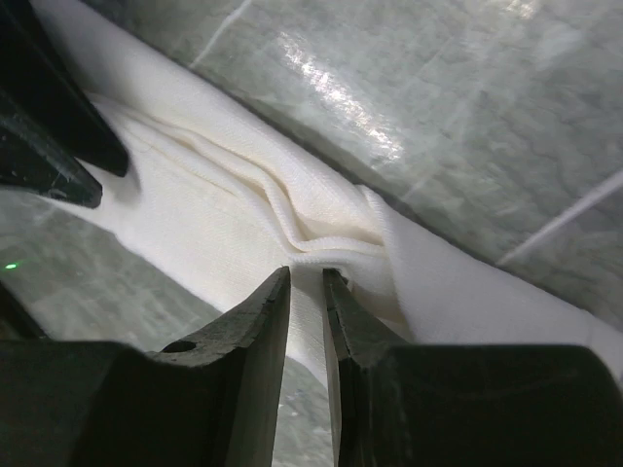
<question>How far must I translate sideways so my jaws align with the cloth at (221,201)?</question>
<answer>left by 3 centimeters</answer>
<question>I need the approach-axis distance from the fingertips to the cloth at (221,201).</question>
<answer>3 centimeters</answer>
